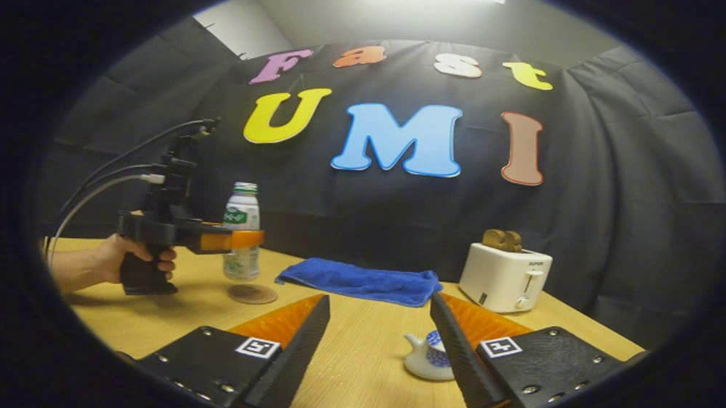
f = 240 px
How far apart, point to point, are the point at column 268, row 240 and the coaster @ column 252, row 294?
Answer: They're about 339 millimetres apart.
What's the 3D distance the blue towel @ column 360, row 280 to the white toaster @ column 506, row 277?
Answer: Somewhere around 301 millimetres.
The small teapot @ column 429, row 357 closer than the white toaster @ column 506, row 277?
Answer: Yep
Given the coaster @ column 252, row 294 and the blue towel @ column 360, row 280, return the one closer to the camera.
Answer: The coaster is closest.
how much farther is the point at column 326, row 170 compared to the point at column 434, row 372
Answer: Depth difference is 482 millimetres.
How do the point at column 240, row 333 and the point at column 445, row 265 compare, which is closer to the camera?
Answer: It's the point at column 240, row 333.
